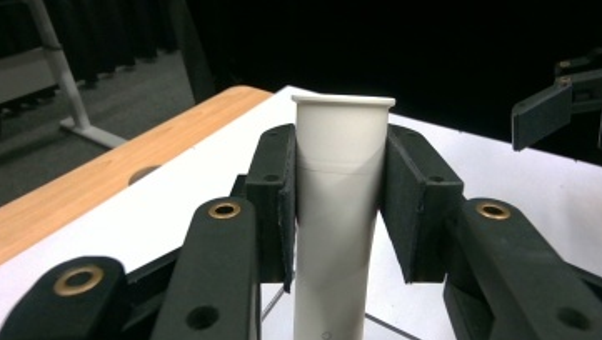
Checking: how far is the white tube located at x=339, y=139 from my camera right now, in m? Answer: 0.089 metres.
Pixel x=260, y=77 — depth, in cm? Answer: 118.0 centimetres.
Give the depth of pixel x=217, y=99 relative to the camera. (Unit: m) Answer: 0.550 metres.
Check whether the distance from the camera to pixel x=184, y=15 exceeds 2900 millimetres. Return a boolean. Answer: False
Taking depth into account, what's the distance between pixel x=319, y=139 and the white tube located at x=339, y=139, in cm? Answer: 0.5 centimetres.
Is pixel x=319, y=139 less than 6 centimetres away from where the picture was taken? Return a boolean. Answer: False
